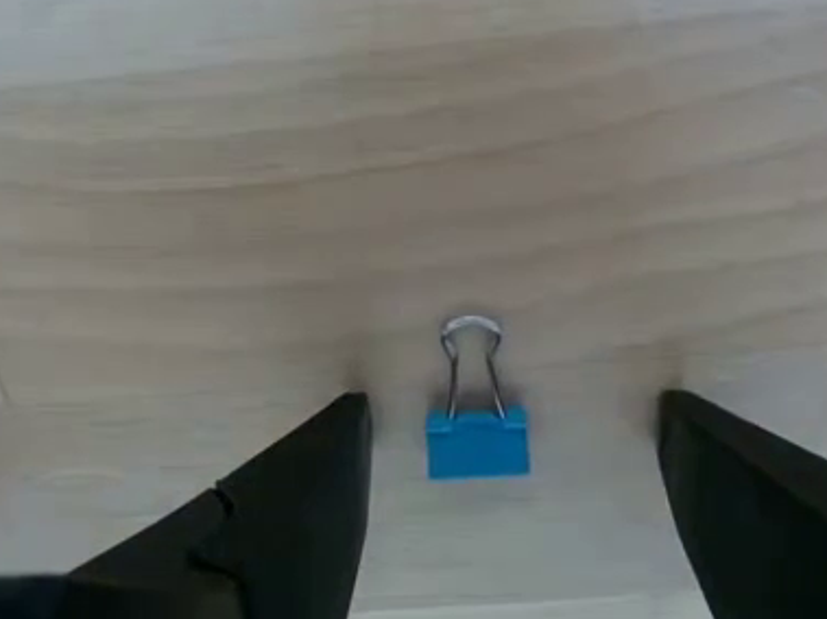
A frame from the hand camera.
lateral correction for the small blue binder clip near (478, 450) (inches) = 0.2 left
